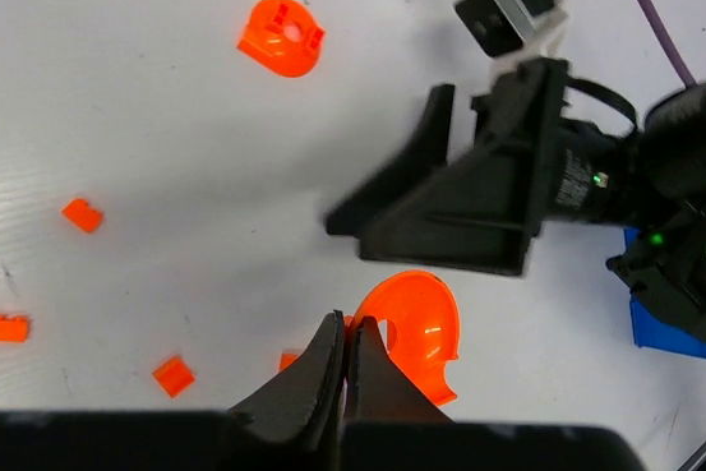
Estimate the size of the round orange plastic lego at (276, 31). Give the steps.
True span ≈ 4.3 cm
Endpoints: (251, 19), (319, 53)
Span in the image = √((319 − 251)² + (53 − 19)²) = 76 px
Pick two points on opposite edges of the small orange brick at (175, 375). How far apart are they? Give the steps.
True span ≈ 1.6 cm
Endpoints: (161, 386), (186, 367)
Span in the image = √((186 − 161)² + (386 − 367)²) = 31 px
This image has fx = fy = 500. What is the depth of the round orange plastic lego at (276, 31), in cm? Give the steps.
Distance = focal length × true span / span in the image = 500 × 4.3 / 76 = 28.3 cm
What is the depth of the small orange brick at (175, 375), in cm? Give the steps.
Distance = focal length × true span / span in the image = 500 × 1.6 / 31 = 25.8 cm
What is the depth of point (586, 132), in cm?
28.4
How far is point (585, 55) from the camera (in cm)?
46.5
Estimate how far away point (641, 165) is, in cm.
27.5
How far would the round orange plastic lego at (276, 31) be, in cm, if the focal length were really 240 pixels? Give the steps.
Distance = focal length × true span / span in the image = 240 × 4.3 / 76 = 13.6 cm
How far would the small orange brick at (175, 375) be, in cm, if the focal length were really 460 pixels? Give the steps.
Distance = focal length × true span / span in the image = 460 × 1.6 / 31 = 23.7 cm
